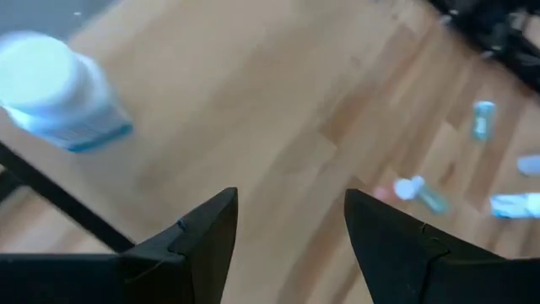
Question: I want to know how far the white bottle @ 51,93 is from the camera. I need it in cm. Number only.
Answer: 13.2

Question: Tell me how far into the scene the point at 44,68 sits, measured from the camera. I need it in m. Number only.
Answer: 0.133

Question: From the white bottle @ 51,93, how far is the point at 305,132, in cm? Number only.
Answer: 32.4

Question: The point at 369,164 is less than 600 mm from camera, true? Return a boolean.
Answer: True

